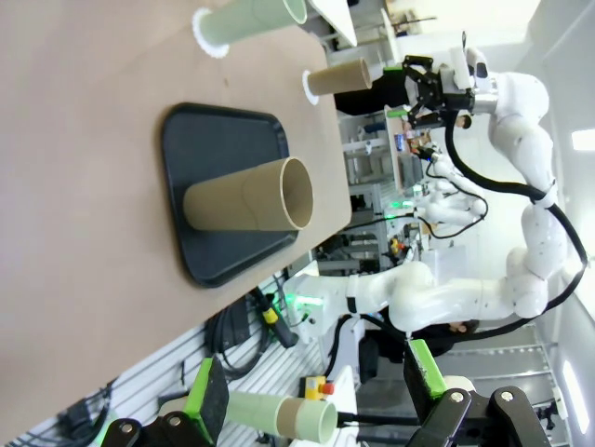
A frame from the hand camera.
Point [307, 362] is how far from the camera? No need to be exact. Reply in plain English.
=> 1046 mm.
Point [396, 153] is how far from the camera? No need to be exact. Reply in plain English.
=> 2072 mm.
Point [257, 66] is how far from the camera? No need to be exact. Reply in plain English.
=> 629 mm.
